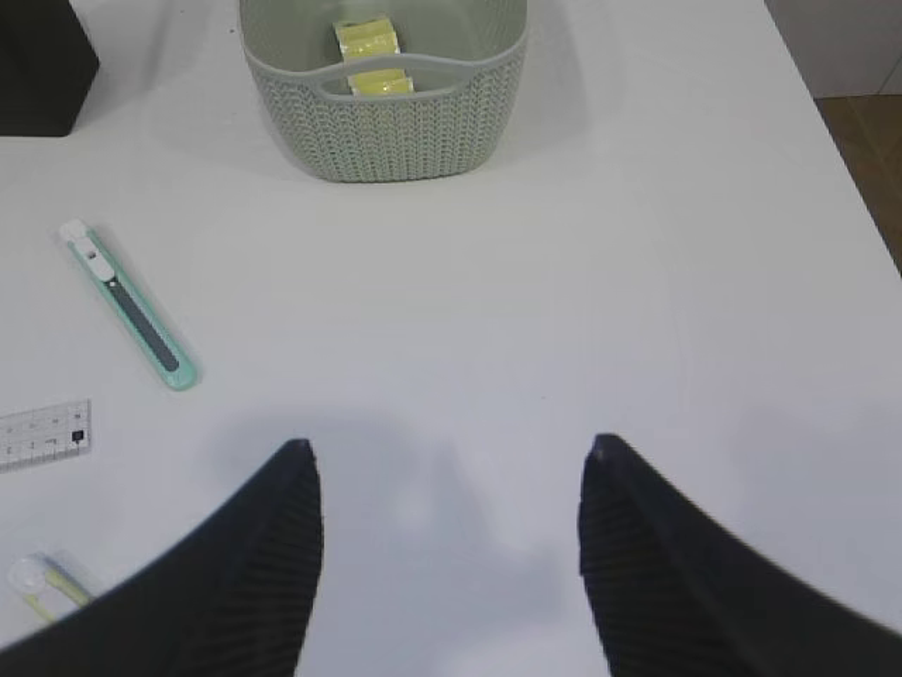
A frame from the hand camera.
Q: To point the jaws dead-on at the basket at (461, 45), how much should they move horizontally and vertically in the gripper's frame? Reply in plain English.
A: In the gripper's frame, pointing the fingers straight at the basket at (461, 45) calls for a shift of 0.019 m to the right and 0.041 m up.
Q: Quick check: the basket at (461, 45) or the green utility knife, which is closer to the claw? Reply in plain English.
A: From the fingertips, the nearer of the basket and the green utility knife is the green utility knife.
